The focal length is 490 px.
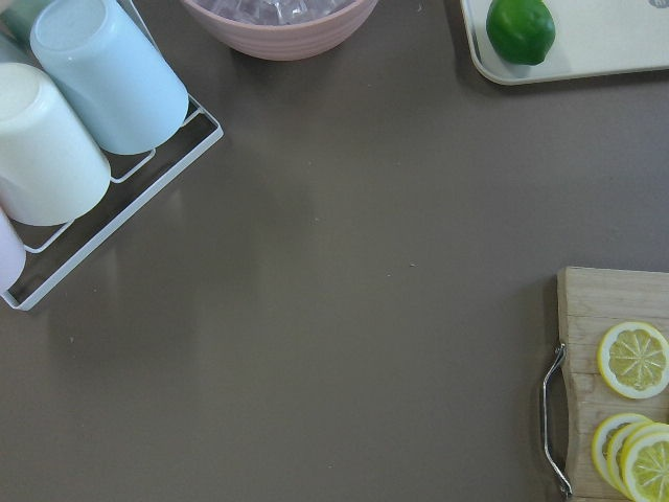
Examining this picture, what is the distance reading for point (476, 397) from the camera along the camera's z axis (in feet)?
1.256

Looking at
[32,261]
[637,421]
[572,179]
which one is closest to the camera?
[637,421]

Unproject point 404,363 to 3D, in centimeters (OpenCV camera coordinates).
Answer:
(5.5, 8.7, 38.8)

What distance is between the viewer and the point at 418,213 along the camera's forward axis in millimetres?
418

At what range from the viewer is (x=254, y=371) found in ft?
1.266

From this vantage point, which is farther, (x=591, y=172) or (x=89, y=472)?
(x=591, y=172)

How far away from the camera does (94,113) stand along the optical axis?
305mm

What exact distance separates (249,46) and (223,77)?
0.072m

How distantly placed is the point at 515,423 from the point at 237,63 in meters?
0.392

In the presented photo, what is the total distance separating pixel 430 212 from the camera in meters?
0.419

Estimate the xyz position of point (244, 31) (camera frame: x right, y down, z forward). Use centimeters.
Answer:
(-6.7, -16.4, 36.0)

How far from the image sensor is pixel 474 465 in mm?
371

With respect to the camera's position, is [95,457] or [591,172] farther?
[591,172]

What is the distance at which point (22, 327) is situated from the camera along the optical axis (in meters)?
0.392

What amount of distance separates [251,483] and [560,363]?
256mm

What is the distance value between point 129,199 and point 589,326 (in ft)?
1.280

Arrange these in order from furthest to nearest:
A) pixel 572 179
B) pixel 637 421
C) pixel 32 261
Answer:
pixel 572 179, pixel 32 261, pixel 637 421

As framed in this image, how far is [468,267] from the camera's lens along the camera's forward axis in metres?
0.408

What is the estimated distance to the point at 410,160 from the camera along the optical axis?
1.409 feet

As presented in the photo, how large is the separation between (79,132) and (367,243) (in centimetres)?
22.6

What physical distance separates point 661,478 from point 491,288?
6.91 inches

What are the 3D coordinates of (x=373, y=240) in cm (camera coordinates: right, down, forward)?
(3.3, -1.2, 41.2)

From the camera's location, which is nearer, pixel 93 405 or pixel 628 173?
pixel 93 405
